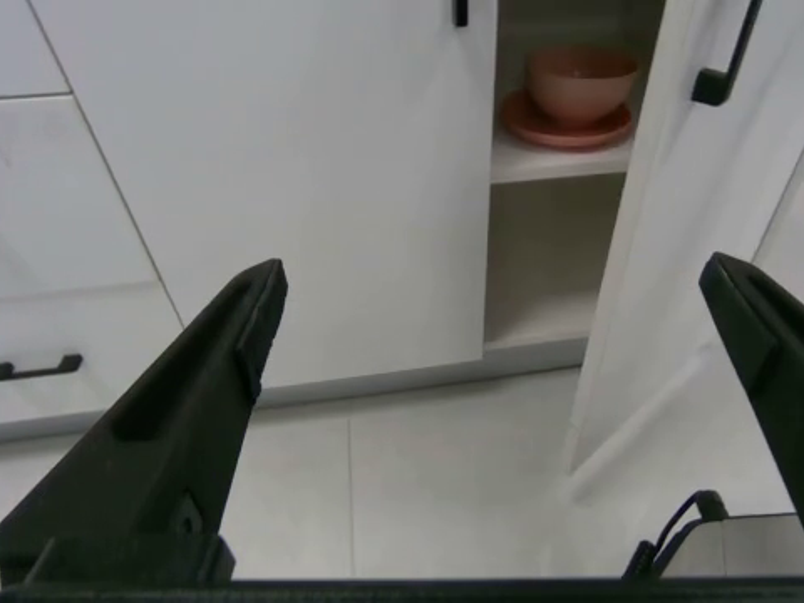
From the image, the width of the bowl at (558, 89) is estimated at twelve centimetres.
Judging by eye, the bowl at (558, 89) is sixty-five centimetres from the camera.
Relative to the camera, the drawer handle at (0, 374) sits at a depth of sixty-six centimetres.
